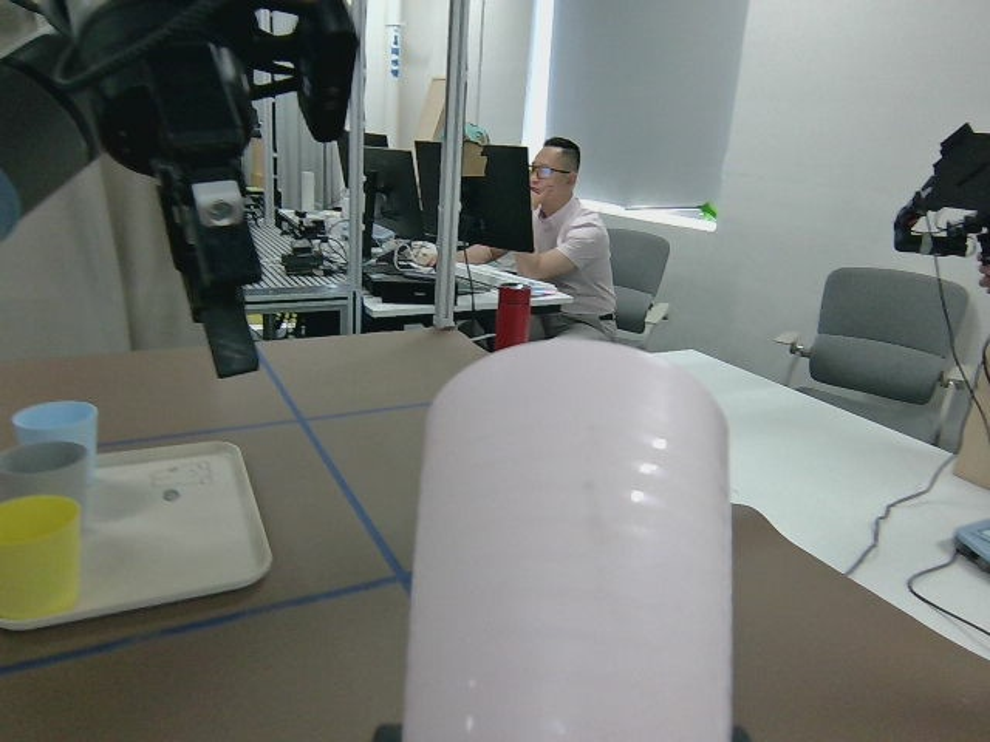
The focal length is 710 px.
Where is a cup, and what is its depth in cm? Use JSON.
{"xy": [39, 524], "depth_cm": 59.3}
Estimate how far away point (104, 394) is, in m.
1.051
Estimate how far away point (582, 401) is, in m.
0.144
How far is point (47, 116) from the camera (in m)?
0.384
